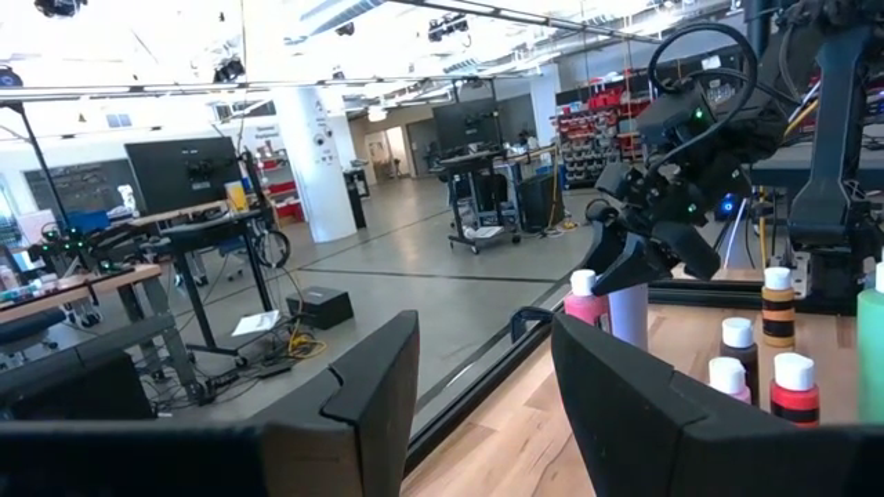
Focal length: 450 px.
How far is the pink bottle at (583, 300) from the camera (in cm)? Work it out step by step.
True size ≈ 4.4 cm
Opposite edges: (565, 300), (607, 300)
Size in the image = 607 - 565 = 42 px
Distance = focal length · true size / size in the image = 450 · 4.4 / 42 = 47.1 cm
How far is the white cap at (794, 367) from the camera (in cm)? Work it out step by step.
True size ≈ 3.1 cm
Opposite edges: (794, 352), (794, 390)
Size in the image = 390 - 352 = 38 px
Distance = focal length · true size / size in the image = 450 · 3.1 / 38 = 36.7 cm
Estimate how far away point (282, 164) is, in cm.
542.9
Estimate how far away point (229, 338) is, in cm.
303.0
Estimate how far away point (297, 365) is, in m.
2.658
